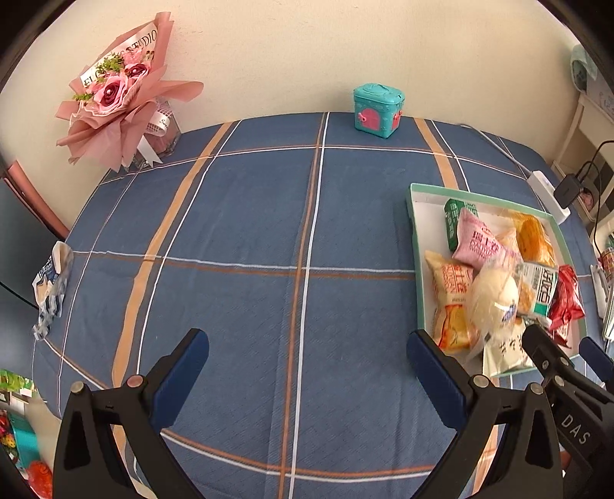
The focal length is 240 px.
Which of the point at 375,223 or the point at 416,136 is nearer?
the point at 375,223

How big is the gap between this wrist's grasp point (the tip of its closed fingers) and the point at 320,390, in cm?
10.3

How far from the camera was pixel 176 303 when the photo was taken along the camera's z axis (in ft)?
0.82

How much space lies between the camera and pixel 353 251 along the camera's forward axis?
26.0 cm

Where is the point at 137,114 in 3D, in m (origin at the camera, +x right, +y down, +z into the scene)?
(-0.285, -0.255, 0.263)

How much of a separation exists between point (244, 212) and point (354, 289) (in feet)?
0.58

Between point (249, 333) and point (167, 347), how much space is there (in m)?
0.10

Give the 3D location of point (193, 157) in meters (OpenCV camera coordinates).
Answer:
(-0.227, -0.215, 0.402)

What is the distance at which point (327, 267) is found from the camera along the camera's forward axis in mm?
254

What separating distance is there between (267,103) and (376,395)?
0.55 m

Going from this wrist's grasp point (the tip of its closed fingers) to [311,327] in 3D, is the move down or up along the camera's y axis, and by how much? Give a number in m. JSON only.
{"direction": "down", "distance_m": 0.027}

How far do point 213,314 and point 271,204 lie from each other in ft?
0.53

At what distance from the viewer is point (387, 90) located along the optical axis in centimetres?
30.9

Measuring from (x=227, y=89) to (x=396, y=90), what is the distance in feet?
1.15

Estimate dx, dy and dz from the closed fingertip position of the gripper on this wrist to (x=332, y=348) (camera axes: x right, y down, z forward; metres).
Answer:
(0.025, 0.045, 0.082)

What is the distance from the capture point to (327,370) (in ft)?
0.67

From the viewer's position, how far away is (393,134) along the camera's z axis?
371mm

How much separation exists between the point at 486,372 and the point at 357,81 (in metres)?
0.52

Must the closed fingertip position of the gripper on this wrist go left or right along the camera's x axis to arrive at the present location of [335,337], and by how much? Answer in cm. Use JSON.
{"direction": "right", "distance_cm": 2.9}

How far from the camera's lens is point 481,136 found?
0.36 m

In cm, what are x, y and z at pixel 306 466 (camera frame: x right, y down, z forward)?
(0.1, 18.4, 15.6)

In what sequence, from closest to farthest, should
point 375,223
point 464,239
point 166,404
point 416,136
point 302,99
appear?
point 166,404
point 464,239
point 375,223
point 416,136
point 302,99

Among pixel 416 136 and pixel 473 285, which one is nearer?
pixel 473 285

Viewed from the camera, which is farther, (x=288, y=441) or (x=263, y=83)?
(x=263, y=83)

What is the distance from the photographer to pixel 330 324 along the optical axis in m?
0.22

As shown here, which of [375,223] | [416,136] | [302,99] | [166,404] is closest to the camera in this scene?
[166,404]

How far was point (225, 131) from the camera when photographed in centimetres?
43.7
